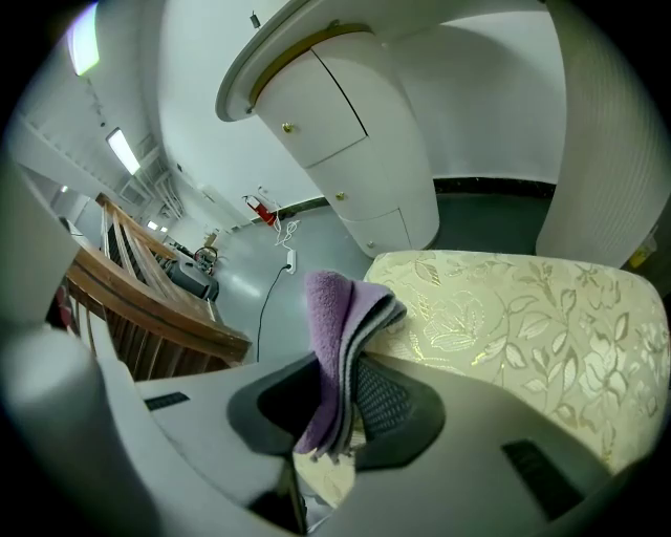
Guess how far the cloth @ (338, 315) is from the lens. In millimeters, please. 99 millimeters
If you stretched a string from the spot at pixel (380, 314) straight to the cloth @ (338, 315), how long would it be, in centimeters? 2.8 centimeters
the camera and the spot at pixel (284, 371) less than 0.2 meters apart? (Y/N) Y
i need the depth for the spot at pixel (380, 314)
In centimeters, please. 10.3 centimeters
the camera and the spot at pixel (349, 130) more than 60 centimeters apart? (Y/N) N
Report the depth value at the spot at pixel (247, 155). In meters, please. 1.122 meters
